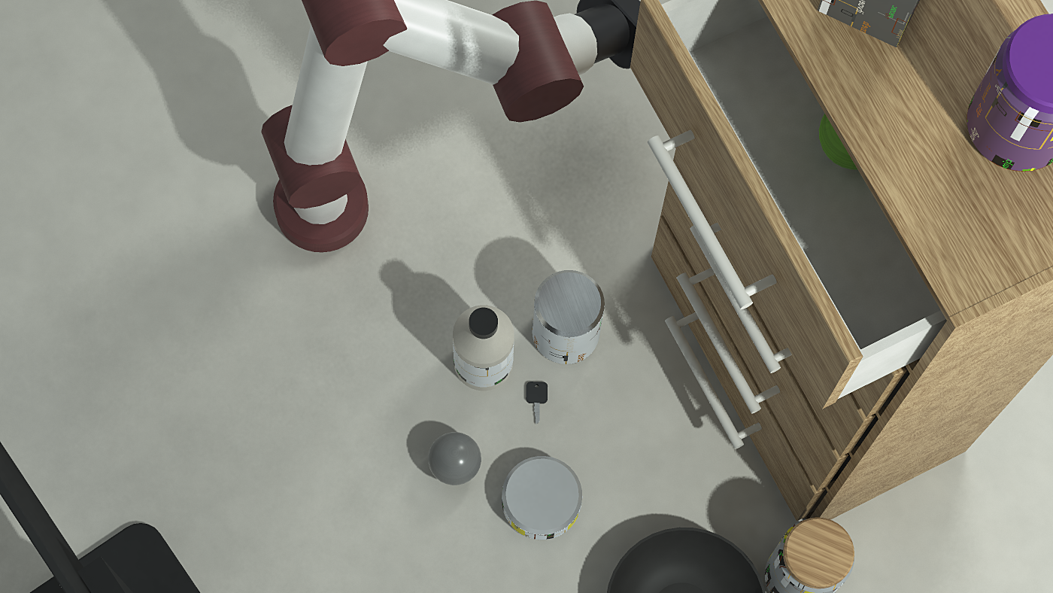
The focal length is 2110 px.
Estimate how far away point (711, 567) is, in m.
2.23
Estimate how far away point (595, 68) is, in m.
2.42
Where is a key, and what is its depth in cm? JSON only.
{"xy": [536, 396], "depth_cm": 228.9}
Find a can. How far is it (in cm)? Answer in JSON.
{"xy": [541, 497], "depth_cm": 222.3}
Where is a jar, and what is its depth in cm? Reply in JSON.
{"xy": [811, 558], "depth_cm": 210.2}
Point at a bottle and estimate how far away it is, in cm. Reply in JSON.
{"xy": [483, 348], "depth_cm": 218.1}
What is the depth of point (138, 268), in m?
2.33
